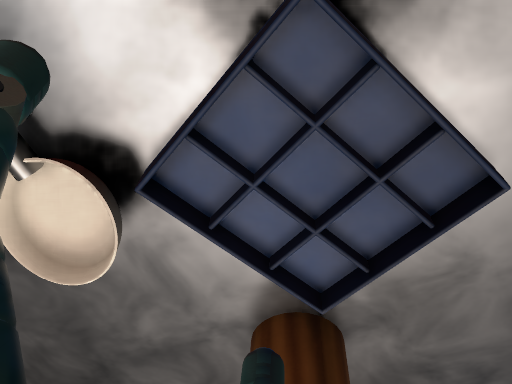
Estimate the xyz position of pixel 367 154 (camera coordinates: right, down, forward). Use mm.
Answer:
(58, -19, 214)

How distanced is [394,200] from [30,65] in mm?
186

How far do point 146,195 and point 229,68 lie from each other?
0.258 feet

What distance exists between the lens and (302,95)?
0.653 ft

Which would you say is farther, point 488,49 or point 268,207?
point 268,207

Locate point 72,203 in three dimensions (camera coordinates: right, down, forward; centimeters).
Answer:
(-10.6, 0.7, 23.9)

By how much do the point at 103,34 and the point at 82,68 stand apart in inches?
0.85

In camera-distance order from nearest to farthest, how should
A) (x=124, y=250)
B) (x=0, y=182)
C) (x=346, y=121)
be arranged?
1. (x=0, y=182)
2. (x=346, y=121)
3. (x=124, y=250)

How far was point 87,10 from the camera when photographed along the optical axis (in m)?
0.189

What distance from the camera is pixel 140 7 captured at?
0.187m

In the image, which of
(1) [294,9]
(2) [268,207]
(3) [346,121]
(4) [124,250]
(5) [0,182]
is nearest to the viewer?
(5) [0,182]

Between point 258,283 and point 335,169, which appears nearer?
point 335,169

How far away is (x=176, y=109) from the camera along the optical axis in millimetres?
213

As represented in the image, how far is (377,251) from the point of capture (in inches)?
9.85

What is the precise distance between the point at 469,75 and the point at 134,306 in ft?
0.842

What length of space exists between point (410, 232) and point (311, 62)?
4.51 inches

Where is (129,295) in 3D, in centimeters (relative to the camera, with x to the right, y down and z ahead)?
(-9.0, 7.4, 29.4)

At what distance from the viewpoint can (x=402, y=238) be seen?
0.240 meters

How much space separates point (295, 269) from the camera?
0.262 metres

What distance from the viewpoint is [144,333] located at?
1.040 ft

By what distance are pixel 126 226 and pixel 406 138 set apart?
0.172 meters

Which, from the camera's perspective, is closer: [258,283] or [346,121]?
[346,121]

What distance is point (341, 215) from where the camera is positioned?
9.33 inches
